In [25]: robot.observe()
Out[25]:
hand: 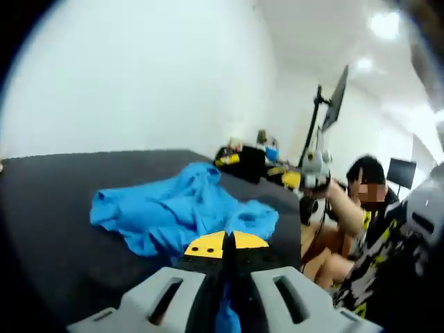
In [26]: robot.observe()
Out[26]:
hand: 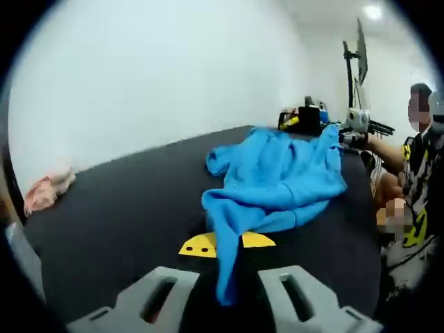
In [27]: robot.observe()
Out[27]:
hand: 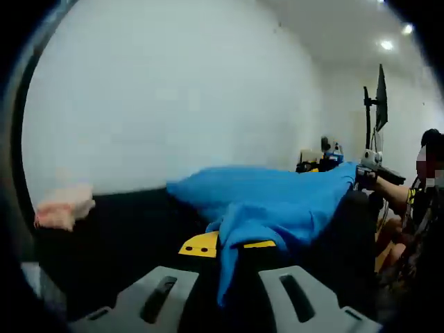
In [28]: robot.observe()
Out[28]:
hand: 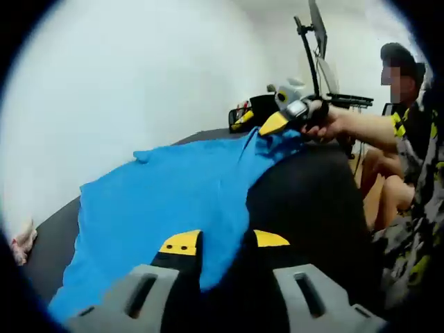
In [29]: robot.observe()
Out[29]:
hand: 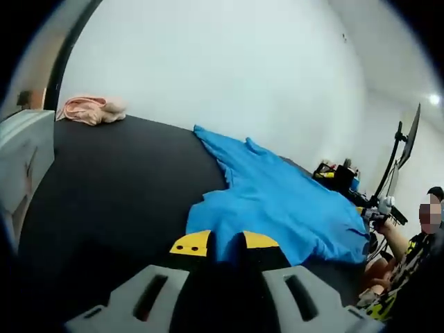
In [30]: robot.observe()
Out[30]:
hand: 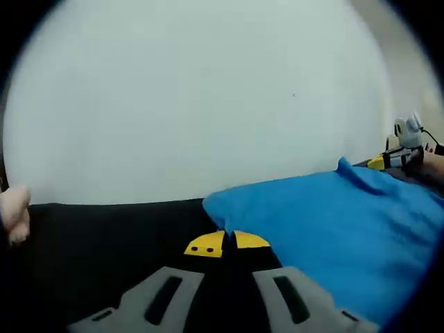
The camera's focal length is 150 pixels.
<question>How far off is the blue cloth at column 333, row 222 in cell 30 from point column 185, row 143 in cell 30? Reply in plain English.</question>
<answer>The straight-line distance between point column 185, row 143 in cell 30 and the blue cloth at column 333, row 222 in cell 30 is 21.5 centimetres.</answer>
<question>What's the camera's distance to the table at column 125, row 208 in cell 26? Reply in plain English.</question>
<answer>The camera sees the table at column 125, row 208 in cell 26 at a depth of 17.9 centimetres.</answer>
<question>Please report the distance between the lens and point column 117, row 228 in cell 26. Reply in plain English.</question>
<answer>Along the camera's viewing axis, point column 117, row 228 in cell 26 is 13.8 centimetres out.</answer>
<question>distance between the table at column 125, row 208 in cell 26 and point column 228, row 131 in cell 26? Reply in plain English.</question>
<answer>The table at column 125, row 208 in cell 26 and point column 228, row 131 in cell 26 sit about 65.4 centimetres from each other.</answer>
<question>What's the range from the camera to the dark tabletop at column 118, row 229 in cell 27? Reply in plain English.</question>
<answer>Measured from the camera, the dark tabletop at column 118, row 229 in cell 27 is 23.1 centimetres away.</answer>
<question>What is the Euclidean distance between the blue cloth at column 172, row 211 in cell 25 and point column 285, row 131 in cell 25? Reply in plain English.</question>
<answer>distance from the blue cloth at column 172, row 211 in cell 25 to point column 285, row 131 in cell 25 is roughly 239.3 centimetres</answer>
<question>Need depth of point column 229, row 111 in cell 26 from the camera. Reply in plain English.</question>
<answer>The z-distance from the camera to point column 229, row 111 in cell 26 is 80.9 centimetres.</answer>
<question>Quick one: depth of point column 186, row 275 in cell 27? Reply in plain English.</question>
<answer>The depth at point column 186, row 275 in cell 27 is 5.3 centimetres.</answer>
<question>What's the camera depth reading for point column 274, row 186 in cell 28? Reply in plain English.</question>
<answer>Point column 274, row 186 in cell 28 appears at a camera distance of 20.1 centimetres.</answer>
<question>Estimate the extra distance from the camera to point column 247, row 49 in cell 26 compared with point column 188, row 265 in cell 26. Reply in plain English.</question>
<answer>Depth-wise, point column 247, row 49 in cell 26 exceeds point column 188, row 265 in cell 26 by 70.2 centimetres.</answer>
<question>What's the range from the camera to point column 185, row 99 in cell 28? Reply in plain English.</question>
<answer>The distance from the camera to point column 185, row 99 in cell 28 is 74.0 centimetres.</answer>
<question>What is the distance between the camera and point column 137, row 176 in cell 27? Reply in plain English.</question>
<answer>In camera coordinates, point column 137, row 176 in cell 27 has a depth of 46.6 centimetres.</answer>
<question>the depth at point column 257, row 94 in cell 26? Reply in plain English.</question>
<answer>Measured from the camera, point column 257, row 94 in cell 26 is 96.1 centimetres away.</answer>
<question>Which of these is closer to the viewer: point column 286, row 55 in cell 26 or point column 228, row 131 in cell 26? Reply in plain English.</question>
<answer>Depth-wise, of point column 286, row 55 in cell 26 and point column 228, row 131 in cell 26, the nearer is point column 228, row 131 in cell 26.</answer>
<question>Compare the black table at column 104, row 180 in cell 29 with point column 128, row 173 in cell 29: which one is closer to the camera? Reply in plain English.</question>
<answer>Of the black table at column 104, row 180 in cell 29 and point column 128, row 173 in cell 29, the shallower in depth is the black table at column 104, row 180 in cell 29.</answer>
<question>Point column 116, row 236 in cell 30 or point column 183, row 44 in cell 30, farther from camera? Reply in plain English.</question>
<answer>Between point column 183, row 44 in cell 30 and point column 116, row 236 in cell 30, the one that lies farther from the camera is point column 183, row 44 in cell 30.</answer>
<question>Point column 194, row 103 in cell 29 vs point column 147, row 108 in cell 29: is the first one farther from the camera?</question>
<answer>Yes</answer>
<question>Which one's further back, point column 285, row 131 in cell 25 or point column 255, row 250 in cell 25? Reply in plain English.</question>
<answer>Seen from the camera, of point column 285, row 131 in cell 25 and point column 255, row 250 in cell 25 the further one is point column 285, row 131 in cell 25.</answer>
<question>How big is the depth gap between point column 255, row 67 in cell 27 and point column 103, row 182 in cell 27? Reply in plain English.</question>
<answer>Relative to point column 103, row 182 in cell 27, point column 255, row 67 in cell 27 is further back by 36.1 centimetres.</answer>
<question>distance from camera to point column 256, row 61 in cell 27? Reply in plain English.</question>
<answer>The depth of point column 256, row 61 in cell 27 is 73.8 centimetres.</answer>
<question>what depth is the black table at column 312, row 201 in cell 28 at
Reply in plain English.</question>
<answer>The black table at column 312, row 201 in cell 28 has a depth from the camera of 15.1 centimetres.</answer>
